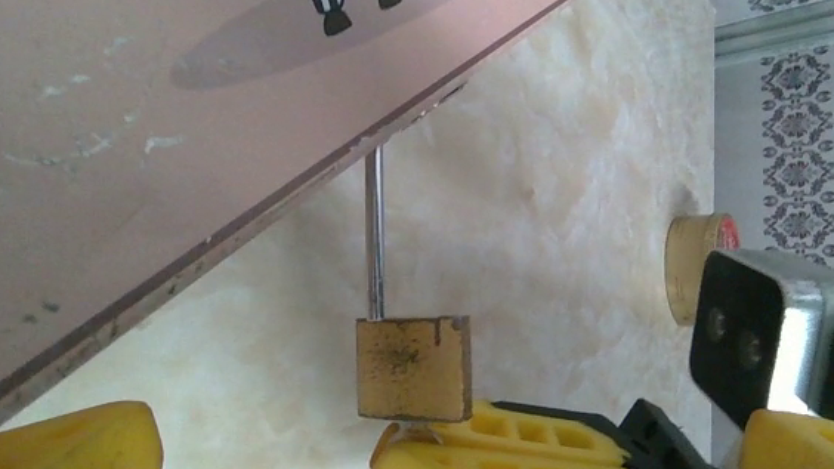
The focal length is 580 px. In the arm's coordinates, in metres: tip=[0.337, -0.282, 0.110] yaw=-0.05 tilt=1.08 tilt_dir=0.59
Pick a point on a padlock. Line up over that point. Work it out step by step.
Padlock: at (411, 367)
Going straight down, the gripper lands at: (145, 375)
Gap right in the image ≈ 0.033 m
Gap up in the image ≈ 0.004 m
Image right, in the arm's axes = (cos(yaw), sin(yaw)) = (cos(-0.05), sin(-0.05)) = (0.999, -0.050)
Image up, in the arm's axes = (-sin(yaw), cos(yaw)) = (0.050, 0.999)
Move = gap right × image right + gap up × image up = 0.033 × (0.999, -0.050) + 0.004 × (0.050, 0.999) = (0.033, 0.002) m
New position = tip + move = (0.337, -0.282) + (0.033, 0.002) = (0.370, -0.280) m
Distance to move = √(0.033² + 0.002²) = 0.033 m
Lined up already (within 0.02 m)? 0.033 ≥ 0.02, so no
